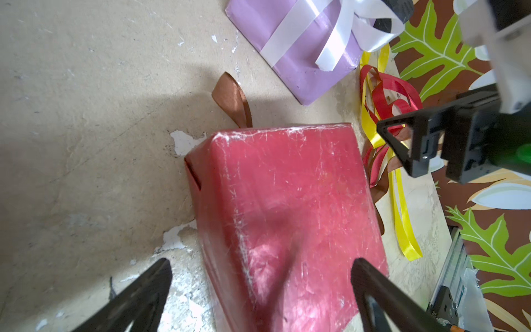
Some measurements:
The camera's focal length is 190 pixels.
> Would a person carrying the brown ribbon seen at [229, 98] over to the white ribbon seen at [358, 10] have to move it toward the right or the left side of the photo?
1: left
2: right
2
> Which lateral direction decreases the gripper's distance from the dark red gift box seen at [284, 206]?
1: right
2: left
1
> Pretend the robot grabs the white ribbon seen at [358, 10] and brings it to the lilac box seen at [257, 16]. Does the gripper carry it left or right in the frame?
1: left
2: right
1
> Which way does the dark red gift box seen at [284, 206] have to go in the picture to reach the white ribbon seen at [358, 10]? Up or down?
1: down
2: up
2
